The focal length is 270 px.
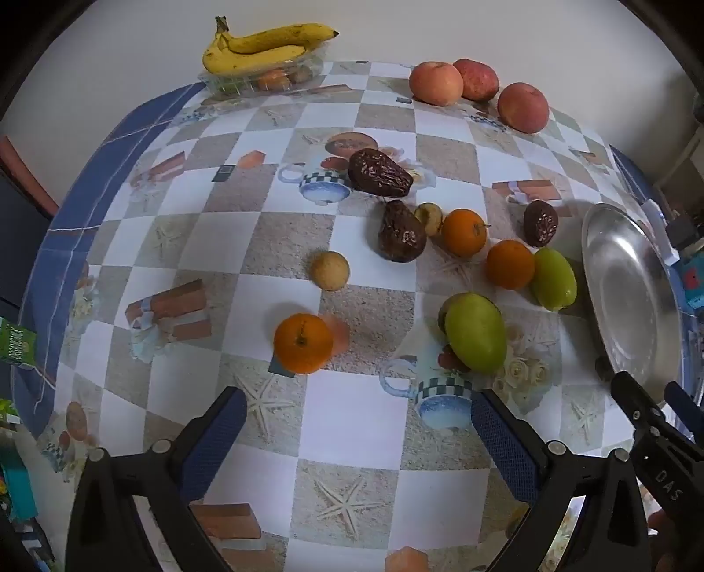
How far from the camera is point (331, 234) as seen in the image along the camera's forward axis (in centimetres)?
20.6

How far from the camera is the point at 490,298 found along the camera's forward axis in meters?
0.191

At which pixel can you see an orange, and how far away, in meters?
(303, 343), 0.151 meters

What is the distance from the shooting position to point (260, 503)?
0.468 feet

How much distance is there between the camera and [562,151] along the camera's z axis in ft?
0.849

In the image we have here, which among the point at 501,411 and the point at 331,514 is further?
the point at 331,514

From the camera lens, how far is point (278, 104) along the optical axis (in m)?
0.271

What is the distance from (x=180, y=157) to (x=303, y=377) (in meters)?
0.305

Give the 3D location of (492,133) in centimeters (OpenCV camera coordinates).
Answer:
(16.8, -21.8, 25.1)

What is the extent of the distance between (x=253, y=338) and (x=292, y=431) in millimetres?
70

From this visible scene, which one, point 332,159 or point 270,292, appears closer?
point 270,292

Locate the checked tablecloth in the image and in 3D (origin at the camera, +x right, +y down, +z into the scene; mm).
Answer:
(352, 418), at (-3, 70, 164)

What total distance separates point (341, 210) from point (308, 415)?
16.0 centimetres

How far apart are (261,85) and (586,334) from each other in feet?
1.669

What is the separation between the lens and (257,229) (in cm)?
20.8

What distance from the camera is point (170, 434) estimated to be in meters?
0.155

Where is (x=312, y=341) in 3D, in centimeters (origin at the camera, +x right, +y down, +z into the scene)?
(-2.5, 1.8, 15.2)

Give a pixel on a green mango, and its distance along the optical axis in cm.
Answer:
[476,333], 15.0 cm

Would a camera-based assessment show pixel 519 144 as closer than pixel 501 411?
No

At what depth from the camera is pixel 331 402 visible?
16.7 centimetres
